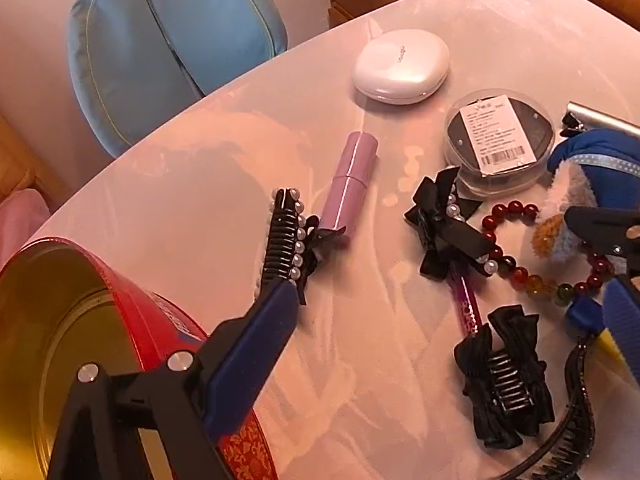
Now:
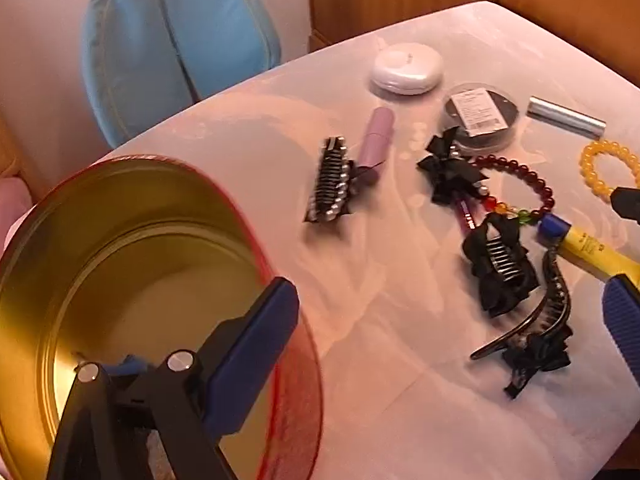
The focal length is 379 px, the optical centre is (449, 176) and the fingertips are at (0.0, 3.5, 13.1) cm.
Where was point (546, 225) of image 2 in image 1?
[576, 313]
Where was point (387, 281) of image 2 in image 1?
[356, 389]
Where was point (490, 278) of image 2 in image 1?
[487, 410]
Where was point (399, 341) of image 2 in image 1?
[369, 466]
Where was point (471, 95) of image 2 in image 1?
[487, 108]
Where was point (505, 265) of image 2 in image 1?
[511, 390]
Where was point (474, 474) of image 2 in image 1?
out of view
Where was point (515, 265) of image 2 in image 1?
[524, 389]
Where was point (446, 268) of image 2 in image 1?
[434, 375]
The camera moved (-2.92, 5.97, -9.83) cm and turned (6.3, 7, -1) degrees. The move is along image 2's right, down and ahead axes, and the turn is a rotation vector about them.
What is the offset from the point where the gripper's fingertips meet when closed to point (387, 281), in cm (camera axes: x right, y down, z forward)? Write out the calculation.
Match in image 1: (356, 389)
Lens distortion: too large to triangulate
Depth by eye ~ 25.4 cm
Right of the camera ~ -4.3 cm
Down from the camera ~ 7.3 cm
Offset = (right, down, depth) - fingertips = (-4.3, 7.3, 25.4) - (0.0, 3.5, 13.1) = (-4.3, 3.8, 12.3) cm
Between the fingers? no
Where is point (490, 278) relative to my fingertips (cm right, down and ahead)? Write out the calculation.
Match in image 1: (487, 410)
Lens distortion: too large to triangulate
Depth by eye ~ 24.1 cm
Right of the camera ~ 2.7 cm
Down from the camera ~ 6.7 cm
Offset = (right, down, depth) - fingertips = (2.7, 6.7, 24.1) - (0.0, 3.5, 13.1) = (2.7, 3.2, 11.0) cm
Between the fingers? no
